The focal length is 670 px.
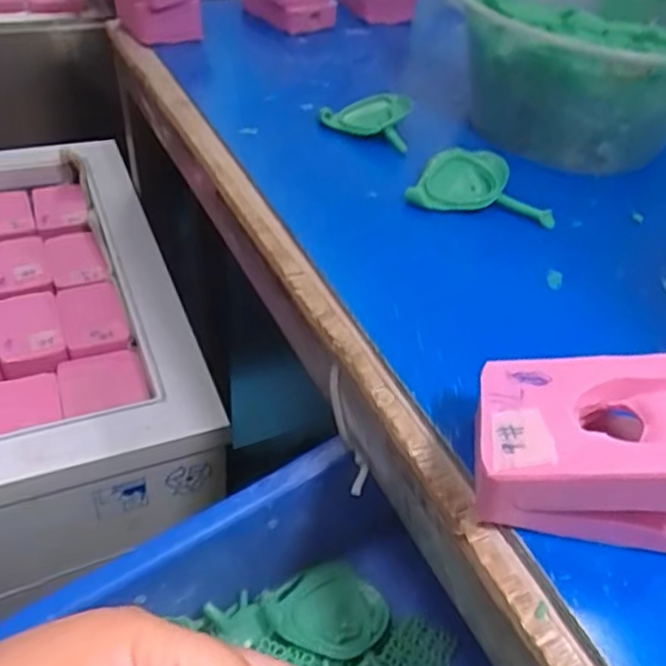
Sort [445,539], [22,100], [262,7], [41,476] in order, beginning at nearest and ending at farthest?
1. [445,539]
2. [41,476]
3. [262,7]
4. [22,100]

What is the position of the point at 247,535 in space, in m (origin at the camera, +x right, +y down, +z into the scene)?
(-0.038, 0.089, 0.295)

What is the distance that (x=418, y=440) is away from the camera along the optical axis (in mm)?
234

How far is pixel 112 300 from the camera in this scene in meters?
0.532

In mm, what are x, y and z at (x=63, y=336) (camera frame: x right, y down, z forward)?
(-201, 2, 498)

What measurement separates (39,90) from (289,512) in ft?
2.260

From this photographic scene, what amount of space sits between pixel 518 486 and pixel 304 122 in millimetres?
280

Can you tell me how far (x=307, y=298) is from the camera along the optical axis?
0.288 meters

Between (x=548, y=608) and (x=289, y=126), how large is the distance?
30.1 centimetres

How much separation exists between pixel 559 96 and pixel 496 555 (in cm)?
24.7

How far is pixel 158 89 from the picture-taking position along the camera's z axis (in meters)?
0.431

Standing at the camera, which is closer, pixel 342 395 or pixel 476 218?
pixel 342 395

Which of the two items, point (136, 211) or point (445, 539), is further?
point (136, 211)

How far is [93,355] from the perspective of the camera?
49.6cm

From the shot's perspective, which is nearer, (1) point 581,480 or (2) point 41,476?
(1) point 581,480

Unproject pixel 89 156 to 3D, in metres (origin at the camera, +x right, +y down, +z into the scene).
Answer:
(-0.242, -0.175, 0.666)

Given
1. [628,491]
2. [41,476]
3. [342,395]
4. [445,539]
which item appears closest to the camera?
[628,491]

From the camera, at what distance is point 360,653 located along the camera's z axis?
0.299 m

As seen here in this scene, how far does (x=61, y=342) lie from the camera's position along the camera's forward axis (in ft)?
1.621

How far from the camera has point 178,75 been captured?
447mm

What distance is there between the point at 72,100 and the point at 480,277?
0.662 meters

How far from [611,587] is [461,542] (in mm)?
44

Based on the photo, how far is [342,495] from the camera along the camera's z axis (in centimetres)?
31.4
